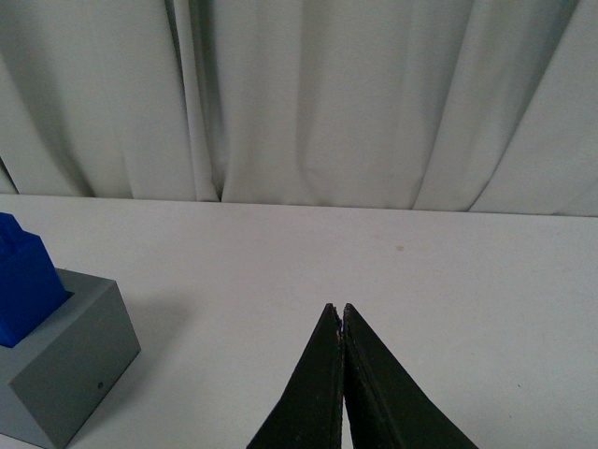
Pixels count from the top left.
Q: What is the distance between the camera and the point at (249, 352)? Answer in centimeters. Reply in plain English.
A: The distance from the camera to the point at (249, 352) is 32.3 cm.
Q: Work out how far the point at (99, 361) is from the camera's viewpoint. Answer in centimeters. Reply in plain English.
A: The z-distance from the camera to the point at (99, 361) is 27.4 cm.
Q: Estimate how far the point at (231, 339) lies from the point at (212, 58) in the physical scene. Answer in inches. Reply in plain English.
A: distance from the point at (212, 58) to the point at (231, 339) is roughly 11.9 in
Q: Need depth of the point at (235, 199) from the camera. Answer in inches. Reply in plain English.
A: From the viewpoint of this photo, the point at (235, 199) is 21.3 in away.
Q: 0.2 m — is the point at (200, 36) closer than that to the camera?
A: nope
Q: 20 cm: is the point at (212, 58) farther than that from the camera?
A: yep
